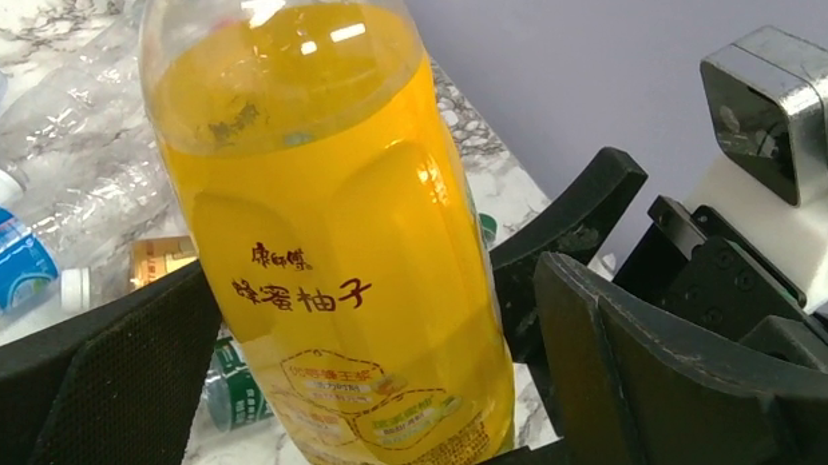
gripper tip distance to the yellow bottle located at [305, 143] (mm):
64
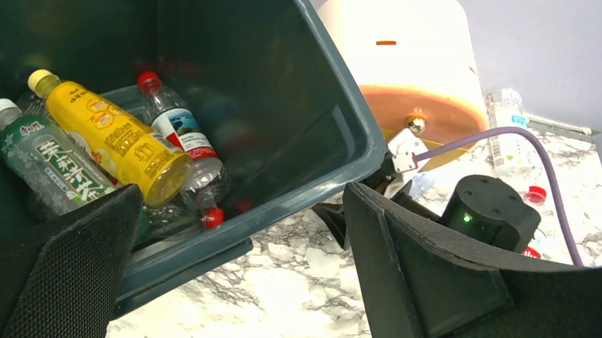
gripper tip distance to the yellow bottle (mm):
246
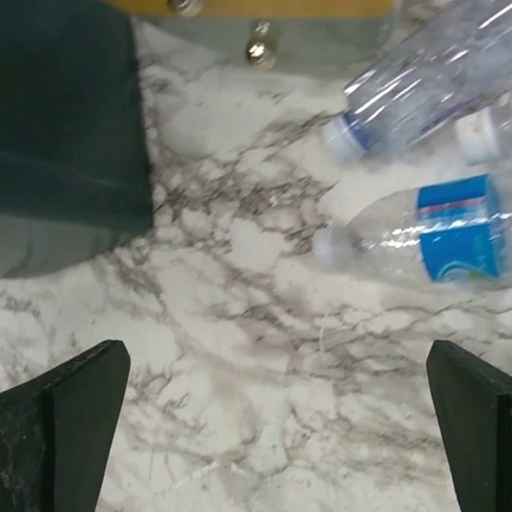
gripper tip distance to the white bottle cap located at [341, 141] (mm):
228
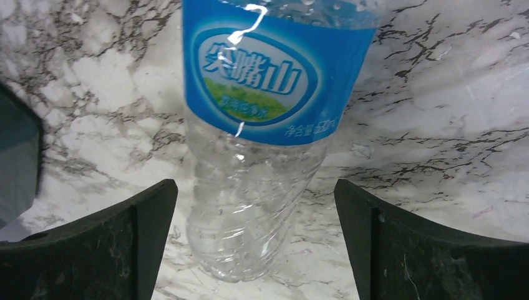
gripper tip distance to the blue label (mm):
83
